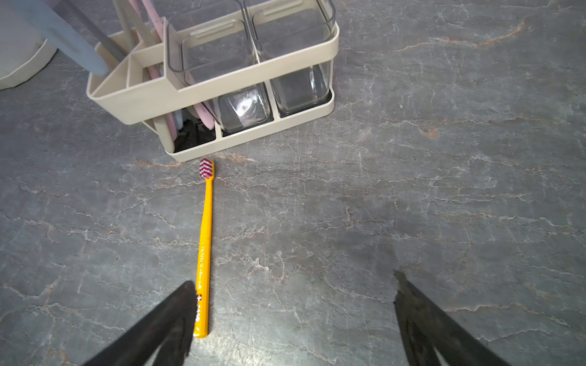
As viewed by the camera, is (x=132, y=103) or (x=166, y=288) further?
(x=166, y=288)

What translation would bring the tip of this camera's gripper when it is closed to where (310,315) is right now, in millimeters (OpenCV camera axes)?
(15, 75, 106)

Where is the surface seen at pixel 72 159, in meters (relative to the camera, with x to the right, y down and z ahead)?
(-0.328, -0.026, 0.302)

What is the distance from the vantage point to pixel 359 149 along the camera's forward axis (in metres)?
0.254

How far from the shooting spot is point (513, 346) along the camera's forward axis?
17.6 cm

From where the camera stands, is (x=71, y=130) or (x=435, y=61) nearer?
(x=435, y=61)

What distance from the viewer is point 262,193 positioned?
0.818 ft

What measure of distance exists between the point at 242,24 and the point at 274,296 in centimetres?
26.7

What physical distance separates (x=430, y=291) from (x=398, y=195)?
0.090m

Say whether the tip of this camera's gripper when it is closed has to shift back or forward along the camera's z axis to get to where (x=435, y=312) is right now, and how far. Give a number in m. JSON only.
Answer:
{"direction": "back", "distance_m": 0.019}

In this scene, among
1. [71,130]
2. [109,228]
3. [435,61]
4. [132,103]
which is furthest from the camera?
[71,130]

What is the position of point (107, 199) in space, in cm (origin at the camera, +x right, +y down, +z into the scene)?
(-24.8, 2.7, 27.2)

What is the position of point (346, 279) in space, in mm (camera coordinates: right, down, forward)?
(53, 96, 208)

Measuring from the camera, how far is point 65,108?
341 mm

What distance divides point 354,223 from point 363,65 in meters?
0.213

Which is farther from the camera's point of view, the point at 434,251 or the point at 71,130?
the point at 71,130

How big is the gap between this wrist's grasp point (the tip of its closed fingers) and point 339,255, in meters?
0.132

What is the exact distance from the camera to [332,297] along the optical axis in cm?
20.4

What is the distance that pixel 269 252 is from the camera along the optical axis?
225 mm

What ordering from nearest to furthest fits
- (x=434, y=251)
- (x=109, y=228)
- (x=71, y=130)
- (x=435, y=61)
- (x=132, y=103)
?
(x=132, y=103)
(x=434, y=251)
(x=109, y=228)
(x=435, y=61)
(x=71, y=130)

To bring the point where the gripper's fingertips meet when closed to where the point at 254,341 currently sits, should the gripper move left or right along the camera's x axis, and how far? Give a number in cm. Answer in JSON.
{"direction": "left", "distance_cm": 3.9}

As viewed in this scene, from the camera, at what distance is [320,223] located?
22.9 cm

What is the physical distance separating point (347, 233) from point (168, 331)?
179 mm

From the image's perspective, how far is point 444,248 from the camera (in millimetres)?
207

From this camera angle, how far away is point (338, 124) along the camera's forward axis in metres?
0.269

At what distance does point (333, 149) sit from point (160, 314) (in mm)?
222

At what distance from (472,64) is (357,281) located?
0.306 m
